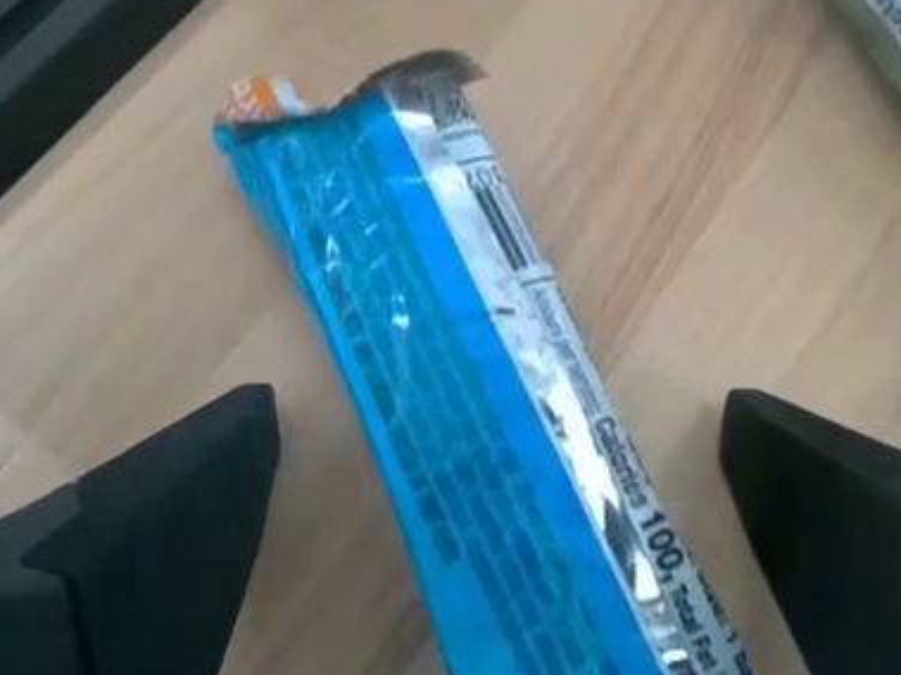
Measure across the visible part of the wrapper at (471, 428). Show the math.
Physical size ~ 2.7 cm
Opposite edges: (381, 470), (592, 373)
Size in pixels = sqrt((592 - 381)**2 + (470 - 373)**2) = 232 px
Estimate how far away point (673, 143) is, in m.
0.12
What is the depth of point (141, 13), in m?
0.12
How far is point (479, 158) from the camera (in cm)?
9.7
